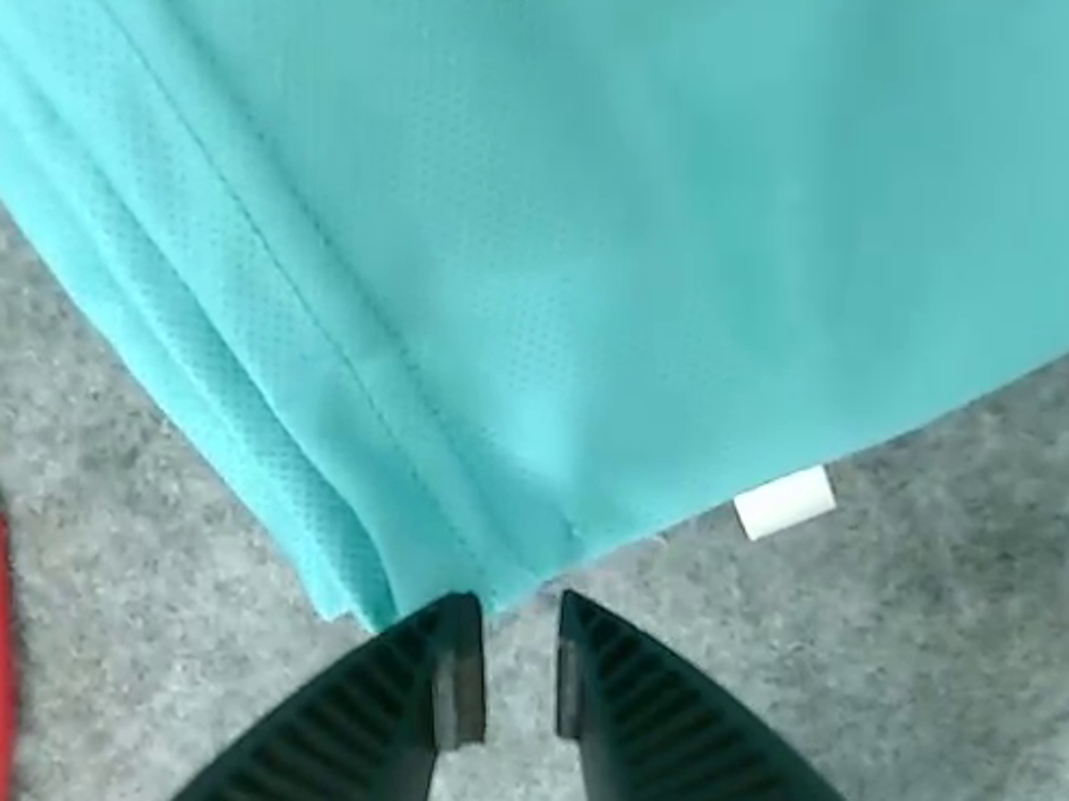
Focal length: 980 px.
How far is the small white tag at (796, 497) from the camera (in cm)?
14.1
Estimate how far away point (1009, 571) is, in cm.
15.8
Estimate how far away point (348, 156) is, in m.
0.122
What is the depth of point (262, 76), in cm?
11.6
